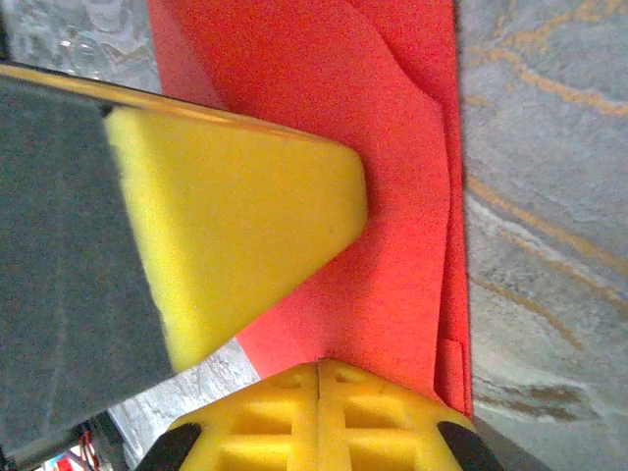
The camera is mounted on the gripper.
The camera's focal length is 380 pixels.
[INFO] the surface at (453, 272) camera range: 0.063 metres.
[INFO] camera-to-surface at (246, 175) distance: 0.051 metres.
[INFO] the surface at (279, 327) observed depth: 0.103 metres.
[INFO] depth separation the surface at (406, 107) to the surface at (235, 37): 0.028 metres.
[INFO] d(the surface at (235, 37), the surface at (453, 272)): 0.071 metres.
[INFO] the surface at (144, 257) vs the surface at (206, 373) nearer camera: The surface at (144, 257).
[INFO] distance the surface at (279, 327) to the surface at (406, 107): 0.067 metres.
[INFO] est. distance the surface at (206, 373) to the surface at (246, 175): 0.123 metres.
